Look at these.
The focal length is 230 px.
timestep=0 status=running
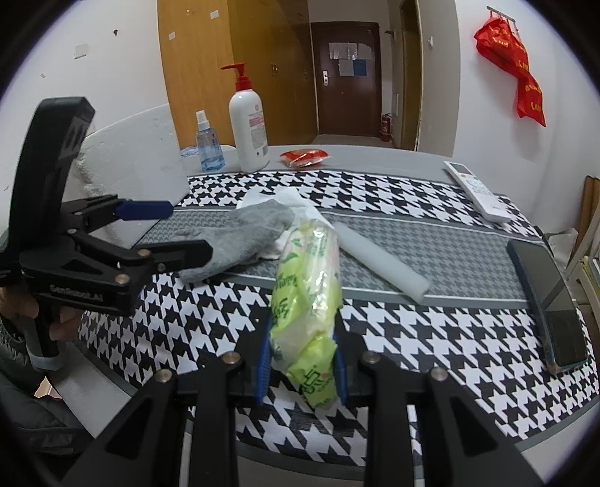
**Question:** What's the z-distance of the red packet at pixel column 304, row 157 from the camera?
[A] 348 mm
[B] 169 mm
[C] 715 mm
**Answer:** A

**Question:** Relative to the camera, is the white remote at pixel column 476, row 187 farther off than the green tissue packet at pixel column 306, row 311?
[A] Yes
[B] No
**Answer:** A

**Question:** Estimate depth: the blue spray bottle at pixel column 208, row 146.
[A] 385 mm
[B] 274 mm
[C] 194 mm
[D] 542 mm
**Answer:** A

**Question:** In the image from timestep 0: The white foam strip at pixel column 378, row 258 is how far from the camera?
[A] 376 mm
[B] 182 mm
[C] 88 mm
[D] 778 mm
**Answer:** B

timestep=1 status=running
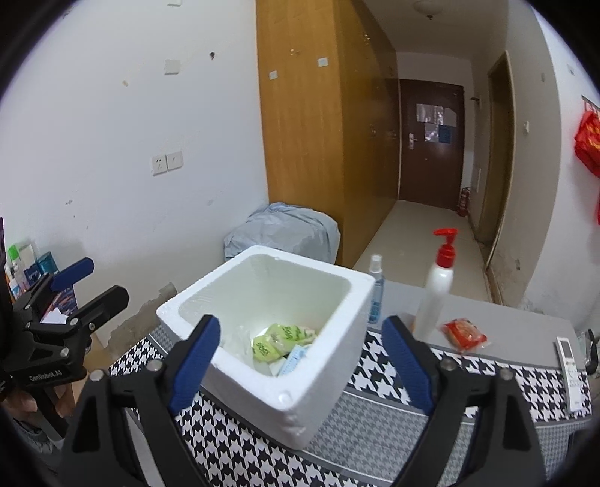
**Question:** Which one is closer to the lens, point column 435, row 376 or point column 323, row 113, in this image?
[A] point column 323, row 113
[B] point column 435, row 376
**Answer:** B

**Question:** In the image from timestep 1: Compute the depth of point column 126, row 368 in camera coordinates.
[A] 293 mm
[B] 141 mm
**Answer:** A

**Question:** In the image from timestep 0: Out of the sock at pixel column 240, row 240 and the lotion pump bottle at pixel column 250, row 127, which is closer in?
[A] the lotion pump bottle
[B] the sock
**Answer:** B

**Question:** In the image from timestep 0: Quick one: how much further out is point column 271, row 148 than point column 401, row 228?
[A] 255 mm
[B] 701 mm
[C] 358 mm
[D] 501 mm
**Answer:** A

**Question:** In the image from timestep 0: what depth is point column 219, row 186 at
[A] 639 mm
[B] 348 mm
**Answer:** B

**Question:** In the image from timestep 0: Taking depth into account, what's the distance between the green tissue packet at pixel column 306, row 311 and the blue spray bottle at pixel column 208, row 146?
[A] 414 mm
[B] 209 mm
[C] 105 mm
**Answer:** A

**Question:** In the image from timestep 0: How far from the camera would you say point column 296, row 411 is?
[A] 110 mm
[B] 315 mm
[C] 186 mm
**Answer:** A

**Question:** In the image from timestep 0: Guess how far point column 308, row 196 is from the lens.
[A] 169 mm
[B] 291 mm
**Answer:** B

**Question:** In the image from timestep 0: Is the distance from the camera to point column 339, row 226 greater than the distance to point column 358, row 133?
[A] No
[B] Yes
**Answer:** A

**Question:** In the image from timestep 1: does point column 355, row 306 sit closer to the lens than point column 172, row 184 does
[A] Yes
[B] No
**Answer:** A

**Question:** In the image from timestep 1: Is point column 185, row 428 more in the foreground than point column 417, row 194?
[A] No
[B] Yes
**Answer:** B

